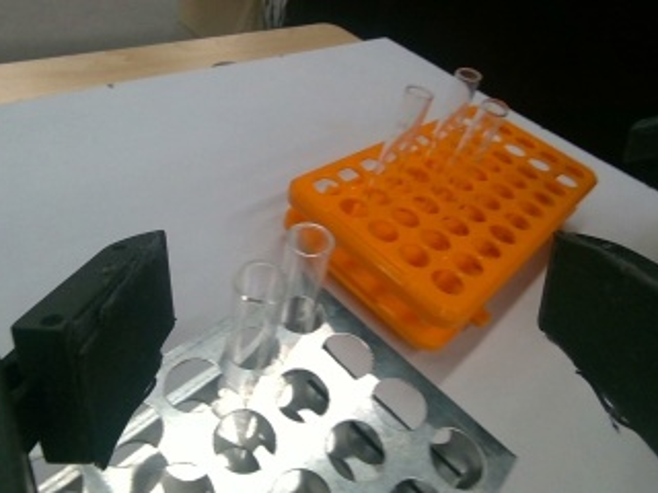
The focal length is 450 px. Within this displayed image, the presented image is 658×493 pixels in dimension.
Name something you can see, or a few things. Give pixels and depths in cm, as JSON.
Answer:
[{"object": "orange tube rack", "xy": [451, 229], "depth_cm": 28.1}, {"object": "metal tube rack", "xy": [373, 418], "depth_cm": 14.5}]

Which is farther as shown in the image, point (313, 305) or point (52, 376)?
point (313, 305)

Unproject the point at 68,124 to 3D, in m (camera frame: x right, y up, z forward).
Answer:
(-0.197, 0.093, 0.328)

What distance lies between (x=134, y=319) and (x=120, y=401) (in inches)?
0.55

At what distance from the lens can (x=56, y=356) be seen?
0.198 ft

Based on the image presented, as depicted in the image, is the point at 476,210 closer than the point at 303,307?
No

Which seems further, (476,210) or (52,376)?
(476,210)

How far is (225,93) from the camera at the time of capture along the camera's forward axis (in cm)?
41.6

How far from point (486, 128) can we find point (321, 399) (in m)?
0.177

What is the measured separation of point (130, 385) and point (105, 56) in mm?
477

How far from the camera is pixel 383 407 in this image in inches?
5.78

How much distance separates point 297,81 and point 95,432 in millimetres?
452

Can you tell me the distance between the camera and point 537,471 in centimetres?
22.6

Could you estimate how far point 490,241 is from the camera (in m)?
0.270

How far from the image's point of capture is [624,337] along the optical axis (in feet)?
0.258

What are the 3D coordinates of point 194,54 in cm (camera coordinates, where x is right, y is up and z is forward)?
(-15.3, 21.9, 49.9)

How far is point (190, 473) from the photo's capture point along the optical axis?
0.389 feet

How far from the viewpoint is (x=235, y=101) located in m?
0.409
